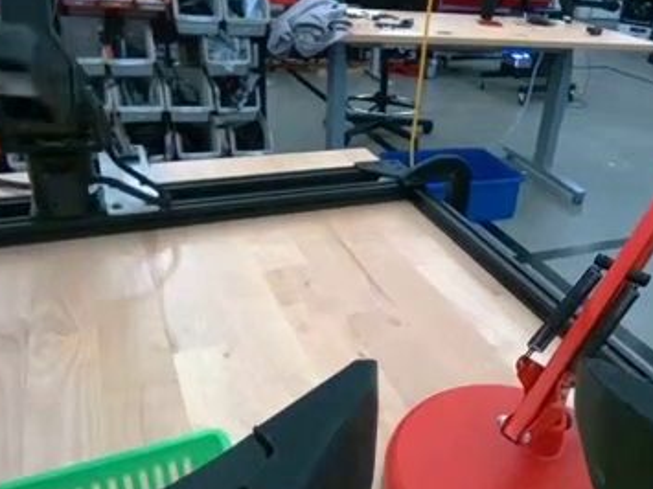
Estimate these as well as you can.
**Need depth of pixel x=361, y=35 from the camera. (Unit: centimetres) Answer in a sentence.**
The camera is separated from pixel x=361, y=35 by 214.4 centimetres.

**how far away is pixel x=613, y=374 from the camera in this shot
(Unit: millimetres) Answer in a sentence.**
In camera coordinates, pixel x=613, y=374 has a depth of 90 millimetres.

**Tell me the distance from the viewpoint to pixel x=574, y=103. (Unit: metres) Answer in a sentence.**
Along the camera's viewing axis, pixel x=574, y=103 is 4.440 metres out.

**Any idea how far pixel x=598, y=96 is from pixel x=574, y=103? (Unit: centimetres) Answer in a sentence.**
Pixel x=598, y=96 and pixel x=574, y=103 are 38.5 centimetres apart.

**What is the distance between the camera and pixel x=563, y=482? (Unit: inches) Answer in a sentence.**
The distance between the lens and pixel x=563, y=482 is 12.3 inches.

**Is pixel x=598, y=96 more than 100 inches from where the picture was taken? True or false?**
true

